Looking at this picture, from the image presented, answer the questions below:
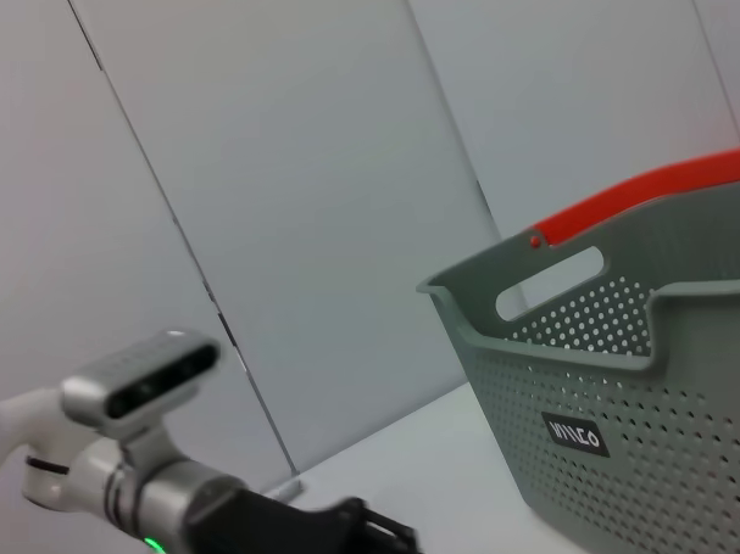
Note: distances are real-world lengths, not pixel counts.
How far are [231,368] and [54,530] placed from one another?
25.4 cm

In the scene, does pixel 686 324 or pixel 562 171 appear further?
pixel 562 171

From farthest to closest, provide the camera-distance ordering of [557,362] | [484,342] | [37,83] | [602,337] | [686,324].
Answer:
[37,83] > [602,337] > [484,342] > [557,362] > [686,324]

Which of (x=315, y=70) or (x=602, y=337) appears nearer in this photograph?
(x=602, y=337)

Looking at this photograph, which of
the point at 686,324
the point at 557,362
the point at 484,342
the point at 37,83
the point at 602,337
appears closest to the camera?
the point at 686,324

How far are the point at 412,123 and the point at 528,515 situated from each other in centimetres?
51.8

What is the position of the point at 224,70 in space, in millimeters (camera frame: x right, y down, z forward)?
(-167, -239, 858)

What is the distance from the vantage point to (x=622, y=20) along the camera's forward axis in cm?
66.8

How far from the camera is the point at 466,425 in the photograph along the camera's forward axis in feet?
2.617

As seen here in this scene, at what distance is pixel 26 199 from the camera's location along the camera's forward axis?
0.808 meters

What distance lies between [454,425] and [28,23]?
631 millimetres

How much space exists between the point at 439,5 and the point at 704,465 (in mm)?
680

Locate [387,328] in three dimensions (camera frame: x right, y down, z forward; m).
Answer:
(0.021, 0.064, 0.922)

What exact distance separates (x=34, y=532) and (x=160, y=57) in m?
0.541

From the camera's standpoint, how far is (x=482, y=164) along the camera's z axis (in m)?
0.925

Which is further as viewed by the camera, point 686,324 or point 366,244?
point 366,244

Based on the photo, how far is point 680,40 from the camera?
62.2 centimetres

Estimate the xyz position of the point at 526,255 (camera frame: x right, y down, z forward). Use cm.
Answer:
(13.1, -1.8, 61.6)

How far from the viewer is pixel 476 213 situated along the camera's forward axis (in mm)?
949

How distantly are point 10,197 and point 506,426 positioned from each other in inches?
23.17

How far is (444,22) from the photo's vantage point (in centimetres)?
87.9

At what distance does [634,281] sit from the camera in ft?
2.099

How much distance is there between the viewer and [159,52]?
83.8 cm
